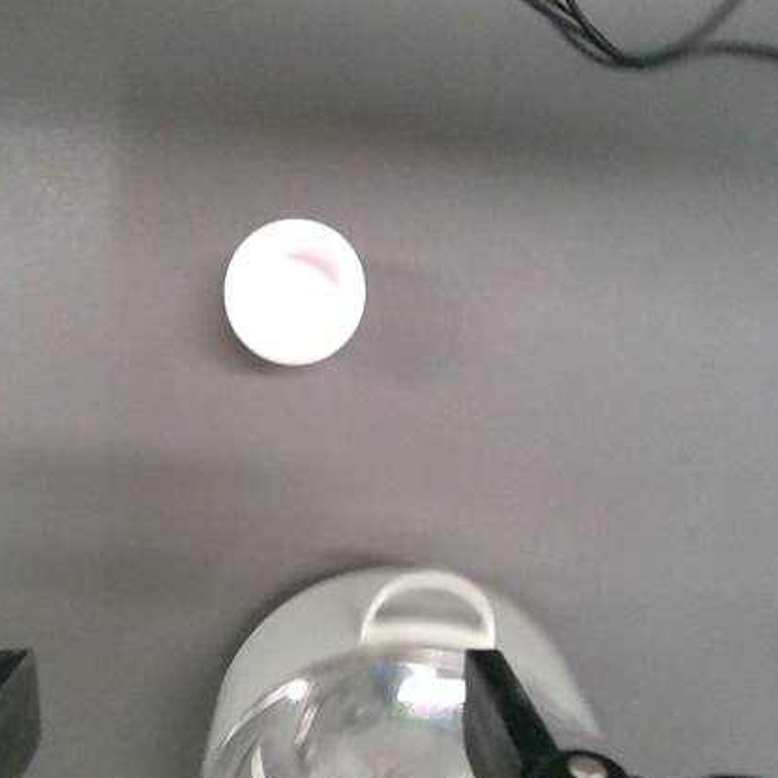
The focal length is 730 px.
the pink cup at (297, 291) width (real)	8.0 cm
